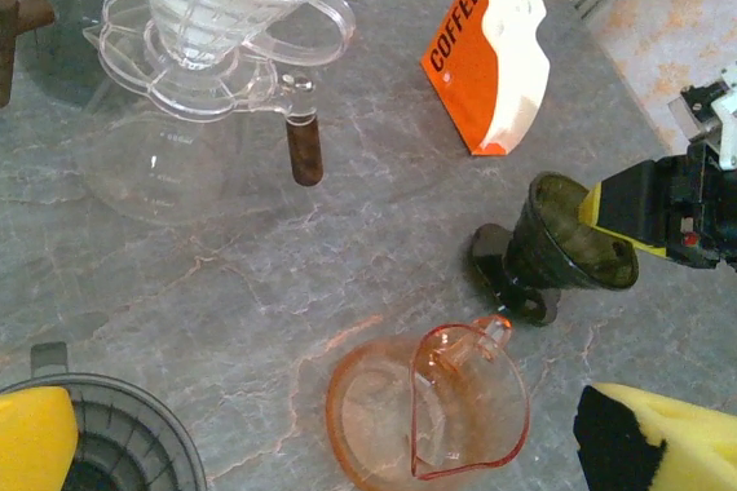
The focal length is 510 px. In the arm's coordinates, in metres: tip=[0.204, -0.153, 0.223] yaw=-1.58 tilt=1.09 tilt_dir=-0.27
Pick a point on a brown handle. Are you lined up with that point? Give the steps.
Brown handle: pixel (304, 138)
Where the gripper would land, going straight down: (174, 489)
Offset right in the image ≈ 0.052 m
Offset up in the image ≈ 0.203 m
Image right, in the arm's axes = (cos(yaw), sin(yaw)) = (cos(-1.58), sin(-1.58)) = (-0.009, -1.000)
Image up, in the arm's axes = (-sin(yaw), cos(yaw)) = (1.000, -0.009)
Move = offset right * image right + offset up * image up = 0.052 * (-0.009, -1.000) + 0.203 * (1.000, -0.009) = (0.203, -0.054) m
Target = tip + move = (0.204, -0.153) + (0.203, -0.054) = (0.407, -0.207) m
Distance to move = sqrt(0.203^2 + (-0.054)^2) = 0.210 m
Lined up (within 0.02 m)? 0.210 >= 0.02, so no
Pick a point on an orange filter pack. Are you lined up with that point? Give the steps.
Orange filter pack: pixel (485, 62)
Where the gripper would land, going straight down: (174, 489)
Offset right in the image ≈ 0.227 m
Offset up in the image ≈ 0.357 m
Image right, in the arm's axes = (cos(yaw), sin(yaw)) = (cos(-1.58), sin(-1.58)) = (-0.009, -1.000)
Image up, in the arm's axes = (-sin(yaw), cos(yaw)) = (1.000, -0.009)
Move = offset right * image right + offset up * image up = 0.227 * (-0.009, -1.000) + 0.357 * (1.000, -0.009) = (0.355, -0.230) m
Target = tip + move = (0.204, -0.153) + (0.355, -0.230) = (0.559, -0.383) m
Distance to move = sqrt(0.355^2 + (-0.230)^2) = 0.423 m
Lined up (within 0.02 m)? 0.423 >= 0.02, so no
